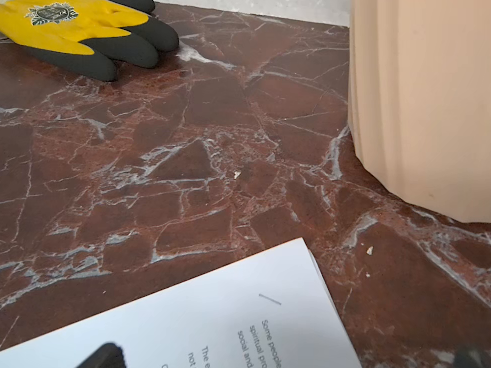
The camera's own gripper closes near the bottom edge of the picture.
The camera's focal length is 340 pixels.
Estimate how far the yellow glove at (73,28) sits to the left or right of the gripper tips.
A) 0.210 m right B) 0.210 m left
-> B)
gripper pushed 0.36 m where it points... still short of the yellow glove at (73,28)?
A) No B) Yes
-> A)
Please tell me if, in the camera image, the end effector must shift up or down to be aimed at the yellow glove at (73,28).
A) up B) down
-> A)
